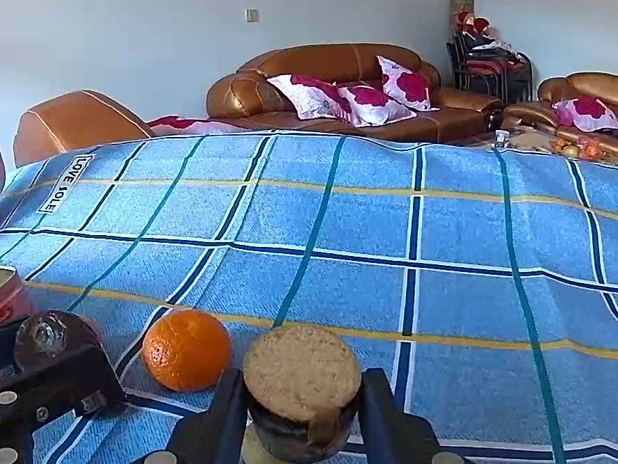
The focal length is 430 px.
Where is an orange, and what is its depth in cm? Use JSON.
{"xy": [188, 348], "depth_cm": 20.3}
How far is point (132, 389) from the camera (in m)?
0.21
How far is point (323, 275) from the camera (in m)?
0.30
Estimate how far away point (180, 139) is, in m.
0.45
